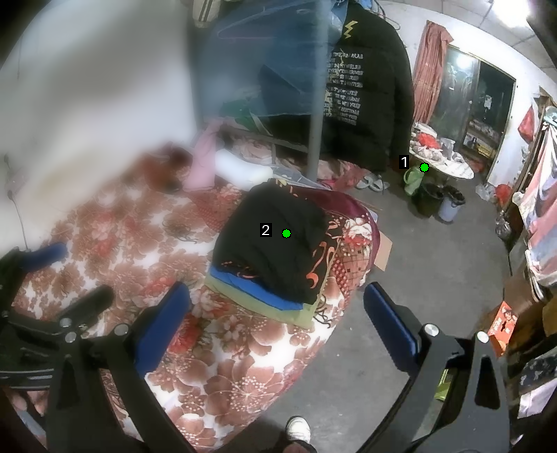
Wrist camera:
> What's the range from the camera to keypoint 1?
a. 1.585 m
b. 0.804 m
a
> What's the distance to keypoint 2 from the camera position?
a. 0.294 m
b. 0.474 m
b
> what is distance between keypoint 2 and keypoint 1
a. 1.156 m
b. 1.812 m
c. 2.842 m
b
